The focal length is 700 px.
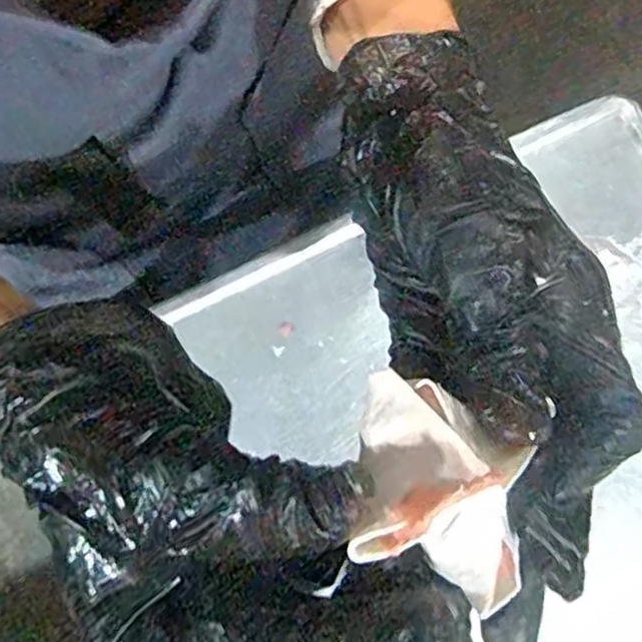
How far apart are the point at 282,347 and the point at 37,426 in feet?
0.59

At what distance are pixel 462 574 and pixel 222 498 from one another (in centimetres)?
6.3

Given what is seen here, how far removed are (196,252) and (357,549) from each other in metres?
0.21

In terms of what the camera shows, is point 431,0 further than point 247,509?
Yes

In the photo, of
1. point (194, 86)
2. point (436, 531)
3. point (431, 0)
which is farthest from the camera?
point (194, 86)

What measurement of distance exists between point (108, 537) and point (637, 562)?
0.924 feet

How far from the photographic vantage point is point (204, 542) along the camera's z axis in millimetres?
192

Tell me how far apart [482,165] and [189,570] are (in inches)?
5.30

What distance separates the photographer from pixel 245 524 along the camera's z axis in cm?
19.1

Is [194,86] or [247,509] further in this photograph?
[194,86]

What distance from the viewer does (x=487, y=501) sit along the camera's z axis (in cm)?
17.1

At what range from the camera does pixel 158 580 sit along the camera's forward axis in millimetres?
190

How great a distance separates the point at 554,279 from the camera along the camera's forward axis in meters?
0.20

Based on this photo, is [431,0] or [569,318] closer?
[569,318]

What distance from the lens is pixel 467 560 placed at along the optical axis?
0.590ft

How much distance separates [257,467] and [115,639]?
51mm

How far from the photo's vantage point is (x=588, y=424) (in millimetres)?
188

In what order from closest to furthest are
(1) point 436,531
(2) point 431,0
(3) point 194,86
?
(1) point 436,531, (2) point 431,0, (3) point 194,86

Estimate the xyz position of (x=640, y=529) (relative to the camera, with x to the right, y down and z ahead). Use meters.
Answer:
(0.162, 0.103, 0.366)

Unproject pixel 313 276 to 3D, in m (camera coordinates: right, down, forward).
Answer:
(-0.004, -0.025, 0.374)

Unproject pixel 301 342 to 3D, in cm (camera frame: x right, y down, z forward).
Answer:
(-1.0, 1.0, 37.3)

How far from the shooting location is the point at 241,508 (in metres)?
0.19

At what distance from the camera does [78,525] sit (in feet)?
0.64
